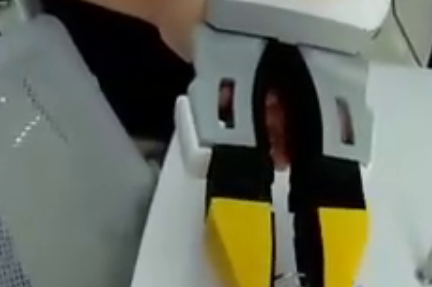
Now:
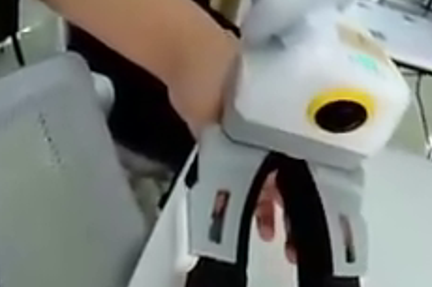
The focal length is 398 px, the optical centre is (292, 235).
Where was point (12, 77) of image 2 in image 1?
out of view
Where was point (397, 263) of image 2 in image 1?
[412, 161]
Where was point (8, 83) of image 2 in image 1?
out of view
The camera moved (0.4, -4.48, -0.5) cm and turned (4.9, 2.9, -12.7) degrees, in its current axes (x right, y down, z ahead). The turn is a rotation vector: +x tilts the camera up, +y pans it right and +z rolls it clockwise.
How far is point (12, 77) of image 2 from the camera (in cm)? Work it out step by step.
Same point in image 1: out of view, so can't triangulate
Estimated depth ≈ 17.9 cm
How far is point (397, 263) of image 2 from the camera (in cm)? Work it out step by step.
Same point in image 1: (412, 161)
Lens distortion: too large to triangulate
Estimated depth ≈ 39.8 cm
